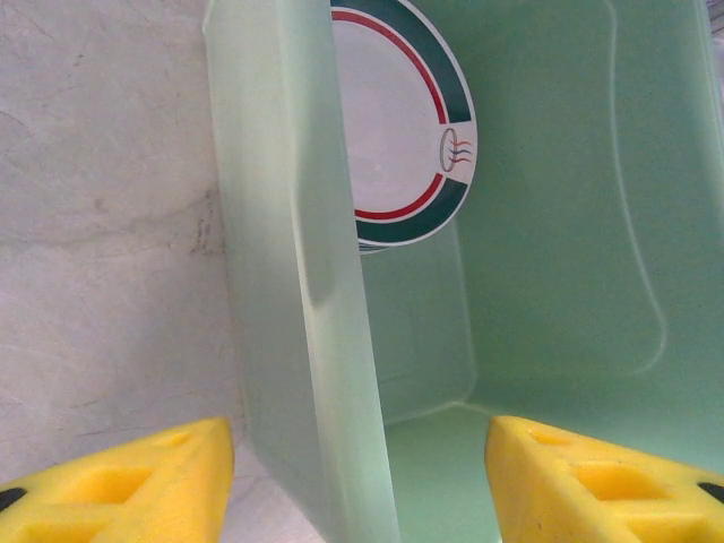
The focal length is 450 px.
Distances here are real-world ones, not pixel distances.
Operator: Checking: how far is pixel (632, 88) from pixel (104, 247)?
Robot: 327 mm
Operator: distance from camera to pixel (437, 302)?
Robot: 371 mm
Operator: What's the distance to pixel (316, 342) from the camera position?
Robot: 112 mm
Operator: Determine whether pixel (104, 247) or pixel (582, 277) is closer to the camera.
Robot: pixel (104, 247)
Operator: In this picture, how far from the camera is pixel (561, 92)?
Robot: 304 mm
Operator: what depth is pixel (264, 308) at
Robot: 206 mm
Operator: I'd like the distance from the camera to pixel (632, 88).
Robot: 267 mm
